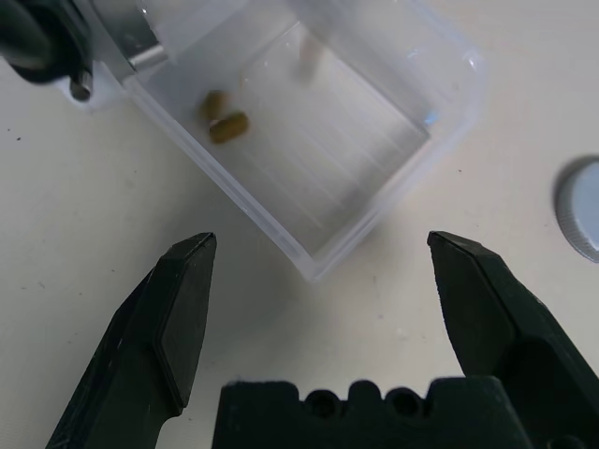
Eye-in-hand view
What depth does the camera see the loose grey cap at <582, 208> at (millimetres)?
157 mm
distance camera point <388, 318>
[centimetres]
15.4 cm
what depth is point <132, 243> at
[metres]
0.160 m
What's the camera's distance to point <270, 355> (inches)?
5.9 in
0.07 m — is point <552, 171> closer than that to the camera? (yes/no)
no
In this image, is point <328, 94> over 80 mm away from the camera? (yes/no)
yes
